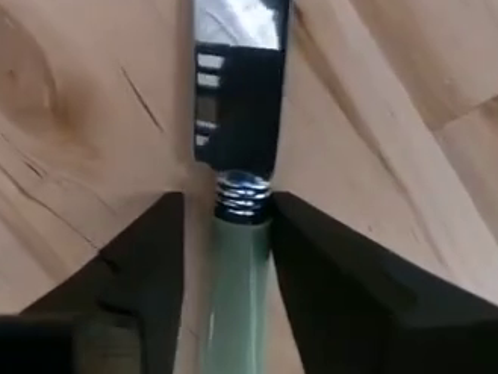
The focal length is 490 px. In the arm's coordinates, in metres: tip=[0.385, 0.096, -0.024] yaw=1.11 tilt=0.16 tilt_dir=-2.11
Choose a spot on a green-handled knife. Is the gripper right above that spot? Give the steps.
Green-handled knife: pixel (230, 264)
Spot straight below the gripper: (238, 210)
Gap right in the image ≈ 0.000 m
Gap up in the image ≈ -0.001 m
Image right, in the arm's axes = (cos(yaw), sin(yaw)) = (cos(1.11), sin(1.11)) = (0.445, 0.896)
Image up, in the arm's axes = (-sin(yaw), cos(yaw)) = (-0.896, 0.445)
Move = gap right · image right + gap up · image up = 0.000 · (0.445, 0.896) + (-0.001) · (-0.896, 0.445) = (0.001, 0.000) m
Target = tip + move = (0.385, 0.096) + (0.001, 0.000) = (0.386, 0.096) m
Length of the move = √(0.001² + 0.000²) = 0.001 m
Lined up (within 0.02 m)? 0.001 < 0.02, so yes
